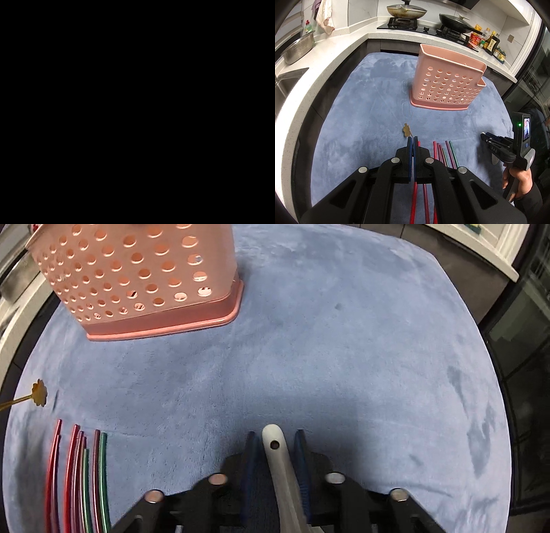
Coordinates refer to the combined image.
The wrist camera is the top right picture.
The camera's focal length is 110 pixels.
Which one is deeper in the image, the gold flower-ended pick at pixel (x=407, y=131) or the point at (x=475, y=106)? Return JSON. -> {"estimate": "point at (x=475, y=106)"}
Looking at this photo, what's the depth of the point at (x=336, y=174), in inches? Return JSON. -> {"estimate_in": 5.9}
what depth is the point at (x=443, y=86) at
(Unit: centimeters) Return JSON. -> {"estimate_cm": 21.8}
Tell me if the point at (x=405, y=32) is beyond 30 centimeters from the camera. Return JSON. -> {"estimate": true}
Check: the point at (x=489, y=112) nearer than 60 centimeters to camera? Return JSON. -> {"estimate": true}
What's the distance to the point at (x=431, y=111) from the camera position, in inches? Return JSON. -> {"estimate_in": 11.0}
